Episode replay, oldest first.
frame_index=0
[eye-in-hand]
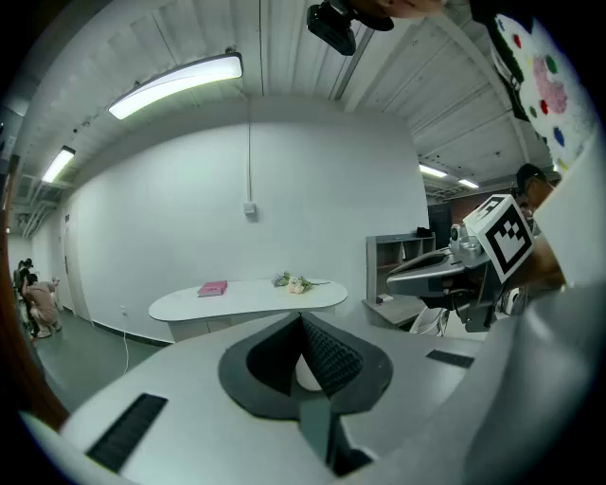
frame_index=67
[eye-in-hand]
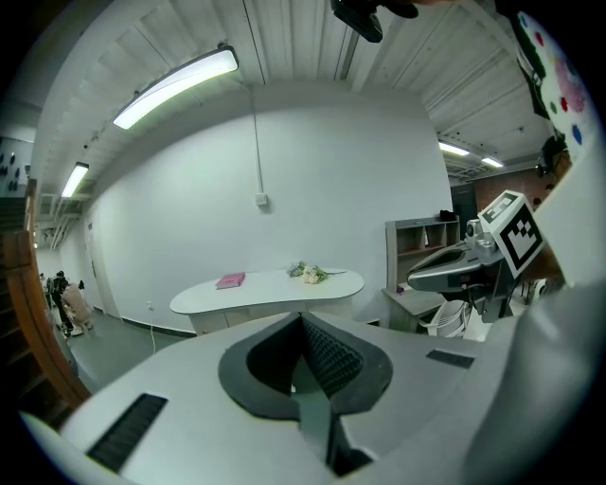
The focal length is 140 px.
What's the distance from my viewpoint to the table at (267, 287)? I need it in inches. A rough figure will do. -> 31
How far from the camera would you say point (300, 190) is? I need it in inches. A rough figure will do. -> 42
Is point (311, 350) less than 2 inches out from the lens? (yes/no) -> No
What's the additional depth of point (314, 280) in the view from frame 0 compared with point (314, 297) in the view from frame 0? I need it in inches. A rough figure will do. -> 12
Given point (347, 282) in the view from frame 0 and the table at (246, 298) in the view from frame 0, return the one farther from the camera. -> point (347, 282) in the view from frame 0
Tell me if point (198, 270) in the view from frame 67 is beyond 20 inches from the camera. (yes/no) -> Yes
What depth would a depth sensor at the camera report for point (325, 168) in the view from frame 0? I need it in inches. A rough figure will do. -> 46
